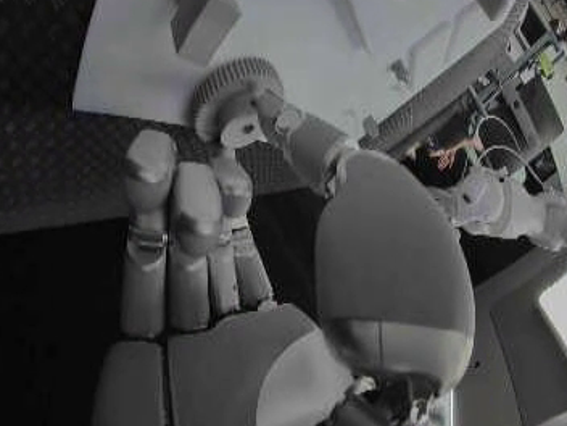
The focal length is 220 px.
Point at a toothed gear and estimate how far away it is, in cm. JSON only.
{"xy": [227, 81], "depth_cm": 11.0}
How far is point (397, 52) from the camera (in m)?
0.177
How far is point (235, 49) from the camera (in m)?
0.107
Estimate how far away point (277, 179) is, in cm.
35.6
